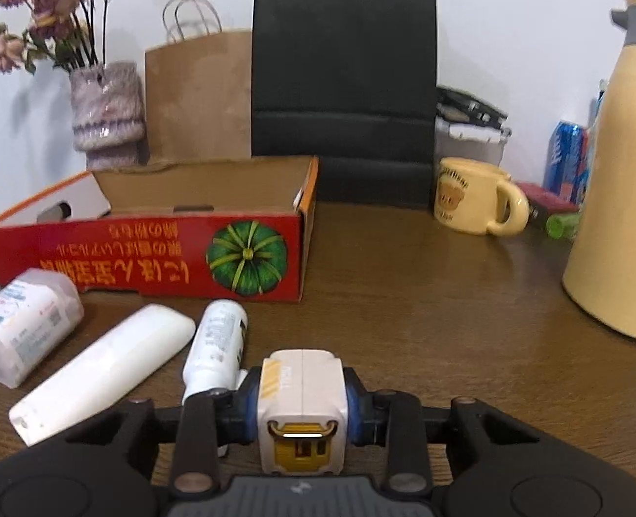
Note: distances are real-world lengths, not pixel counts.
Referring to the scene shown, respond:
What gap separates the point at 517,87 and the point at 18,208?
0.750 m

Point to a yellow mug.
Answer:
[477, 202]

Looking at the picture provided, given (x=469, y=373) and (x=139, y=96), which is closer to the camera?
(x=469, y=373)

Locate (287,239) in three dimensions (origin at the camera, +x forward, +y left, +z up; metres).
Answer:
(0.248, 0.021, 0.013)

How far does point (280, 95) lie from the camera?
471mm

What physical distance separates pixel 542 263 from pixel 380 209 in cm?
22.9

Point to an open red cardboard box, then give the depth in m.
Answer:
[144,254], 0.256 m

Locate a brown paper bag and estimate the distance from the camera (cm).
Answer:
[198,97], 52.2 cm

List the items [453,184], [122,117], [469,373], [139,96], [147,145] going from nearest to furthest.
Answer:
[469,373], [453,184], [122,117], [139,96], [147,145]

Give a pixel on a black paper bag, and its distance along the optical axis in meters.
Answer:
(343,82), 0.455 meters

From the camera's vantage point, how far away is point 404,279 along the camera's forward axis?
314 millimetres

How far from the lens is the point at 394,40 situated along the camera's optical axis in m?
0.421

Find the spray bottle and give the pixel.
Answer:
(217,345)

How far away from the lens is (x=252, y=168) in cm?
45.3

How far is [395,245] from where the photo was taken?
380 mm

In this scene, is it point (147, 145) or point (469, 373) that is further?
point (147, 145)

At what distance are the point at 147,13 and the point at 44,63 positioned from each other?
298 mm

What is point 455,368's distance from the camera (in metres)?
0.210

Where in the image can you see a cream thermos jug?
(634, 209)

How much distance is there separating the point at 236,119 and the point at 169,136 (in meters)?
0.126

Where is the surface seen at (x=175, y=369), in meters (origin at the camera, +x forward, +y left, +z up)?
(0.201, 0.086, -0.066)

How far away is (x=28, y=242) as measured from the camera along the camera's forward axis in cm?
25.1

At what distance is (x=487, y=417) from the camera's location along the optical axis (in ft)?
0.255
